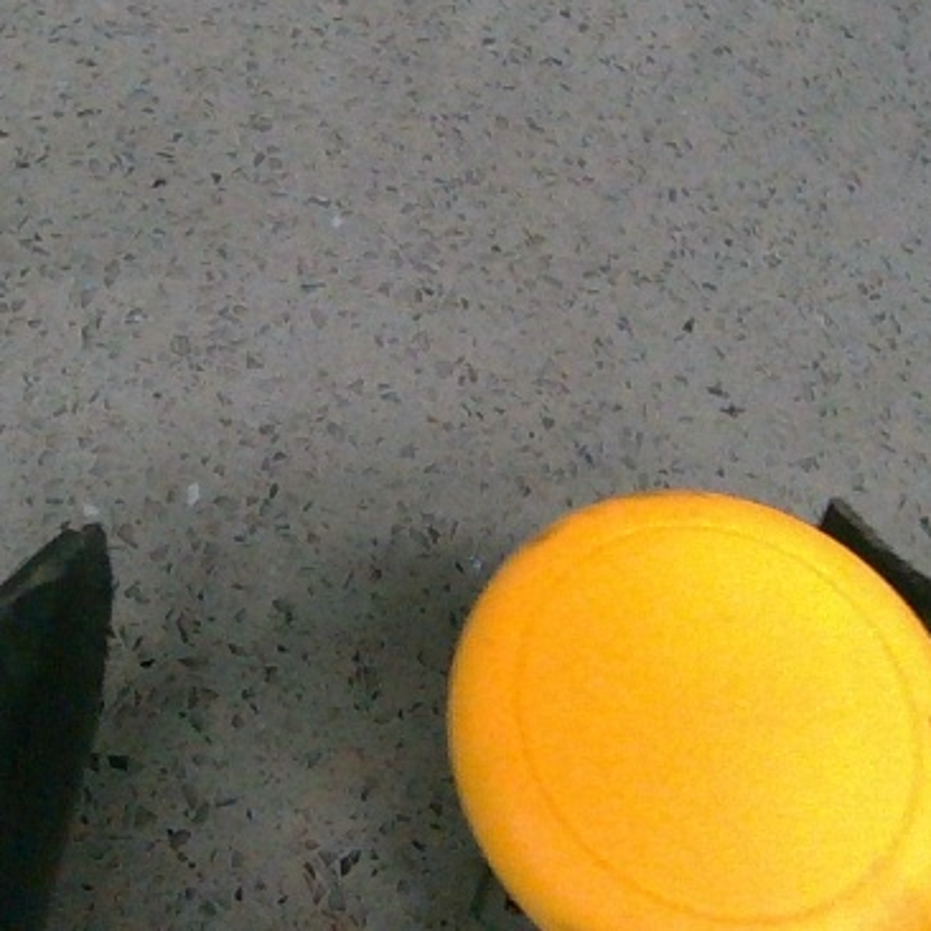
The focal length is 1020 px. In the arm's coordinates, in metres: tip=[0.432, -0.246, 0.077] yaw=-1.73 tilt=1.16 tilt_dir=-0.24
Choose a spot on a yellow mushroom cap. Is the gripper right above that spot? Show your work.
Yellow mushroom cap: pixel (716, 716)
Spot straight below the gripper: (342, 688)
Gap right in the picture ≈ 0.013 m
Gap up in the picture ≈ -0.022 m
Picture right, in the arm's axes = (cos(yaw), sin(yaw)) = (cos(-1.73), sin(-1.73)) = (-0.159, -0.987)
Picture up, in the arm's axes = (-sin(yaw), cos(yaw)) = (0.987, -0.159)
Move = gap right · picture right + gap up · picture up = 0.013 · (-0.159, -0.987) + (-0.022) · (0.987, -0.159) = (-0.024, -0.009) m
Target = tip + move = (0.432, -0.246) + (-0.024, -0.009) = (0.408, -0.255) m
Distance to move = √((-0.024)² + (-0.009)²) = 0.026 m
Lined up (within 0.02 m)? 0.026 ≥ 0.02, so no
